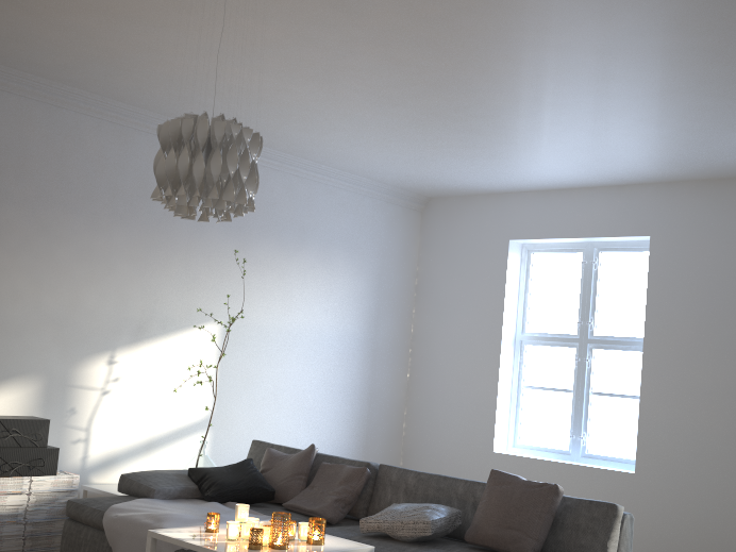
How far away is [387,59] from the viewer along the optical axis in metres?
4.64

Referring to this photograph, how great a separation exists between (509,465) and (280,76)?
12.5 ft

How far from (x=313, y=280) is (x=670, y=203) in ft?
8.86

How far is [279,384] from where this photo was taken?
7.04 m

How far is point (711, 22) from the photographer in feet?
12.7

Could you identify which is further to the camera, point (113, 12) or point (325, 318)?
point (325, 318)

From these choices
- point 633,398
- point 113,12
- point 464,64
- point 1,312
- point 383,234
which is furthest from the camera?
point 383,234

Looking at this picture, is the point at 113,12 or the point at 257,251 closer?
the point at 113,12

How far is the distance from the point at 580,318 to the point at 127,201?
11.7 ft

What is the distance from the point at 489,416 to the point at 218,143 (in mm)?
5026

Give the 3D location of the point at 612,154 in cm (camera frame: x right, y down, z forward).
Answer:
(159, -79, 616)

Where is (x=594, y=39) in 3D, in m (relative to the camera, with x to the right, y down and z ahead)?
(0.99, -1.03, 4.16)

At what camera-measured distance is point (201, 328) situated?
20.4 feet

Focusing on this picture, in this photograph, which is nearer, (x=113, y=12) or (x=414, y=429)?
(x=113, y=12)

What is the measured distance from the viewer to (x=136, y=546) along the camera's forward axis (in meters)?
4.58

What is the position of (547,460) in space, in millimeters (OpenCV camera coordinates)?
(1368, 1405, 7190)

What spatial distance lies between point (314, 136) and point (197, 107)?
859 millimetres

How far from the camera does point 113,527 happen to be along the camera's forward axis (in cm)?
473

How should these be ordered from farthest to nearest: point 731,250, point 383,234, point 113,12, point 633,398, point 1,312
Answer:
point 383,234 → point 633,398 → point 731,250 → point 1,312 → point 113,12

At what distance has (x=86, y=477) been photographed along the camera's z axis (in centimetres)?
581

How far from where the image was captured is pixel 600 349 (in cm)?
729

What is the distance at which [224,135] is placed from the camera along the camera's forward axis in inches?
123

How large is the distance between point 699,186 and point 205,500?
4.01m
